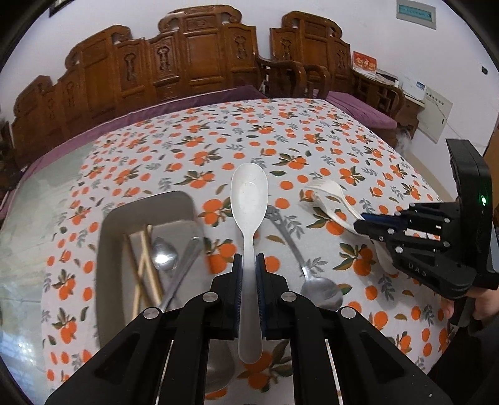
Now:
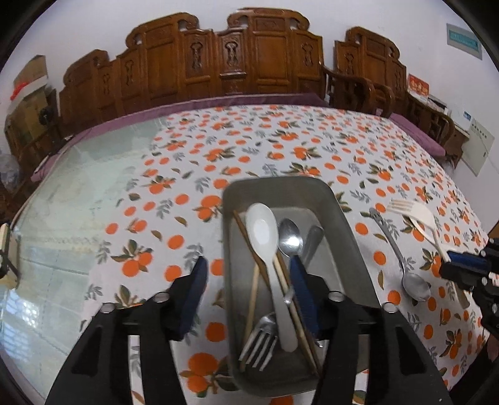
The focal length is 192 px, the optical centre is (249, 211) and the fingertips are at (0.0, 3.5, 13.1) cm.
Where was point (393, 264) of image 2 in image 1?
[290, 269]
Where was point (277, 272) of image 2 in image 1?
[151, 290]
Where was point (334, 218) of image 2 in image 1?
[197, 231]
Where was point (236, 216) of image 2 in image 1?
[126, 240]
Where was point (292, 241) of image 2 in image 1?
[160, 259]
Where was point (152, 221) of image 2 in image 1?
[74, 250]
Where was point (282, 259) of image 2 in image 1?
[157, 277]
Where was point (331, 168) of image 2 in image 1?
[228, 168]
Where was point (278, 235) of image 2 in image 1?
[149, 256]
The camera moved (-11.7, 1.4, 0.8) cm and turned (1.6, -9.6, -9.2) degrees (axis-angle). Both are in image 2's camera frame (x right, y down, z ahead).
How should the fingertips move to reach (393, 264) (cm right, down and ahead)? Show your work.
Same point in image 1: (290, 269)
Lens distortion: too large to triangulate
Depth ≈ 19.0 cm
Right of the camera ≈ 18.6 cm
Down from the camera ≈ 6.8 cm
From the fingertips = (right, down, depth) − fingertips = (18.6, 6.8, 19.0) − (0.0, 3.5, 13.1) = (18.6, 3.3, 5.9) cm
Between the fingers? no
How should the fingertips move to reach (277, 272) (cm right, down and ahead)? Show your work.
Same point in image 1: (151, 290)
Lens distortion: too large to triangulate
Depth ≈ 18.8 cm
Right of the camera ≈ 2.9 cm
Down from the camera ≈ 6.2 cm
From the fingertips = (right, down, depth) − fingertips = (2.9, 6.2, 18.8) − (0.0, 3.5, 13.1) = (2.9, 2.7, 5.7) cm
Between the fingers? no
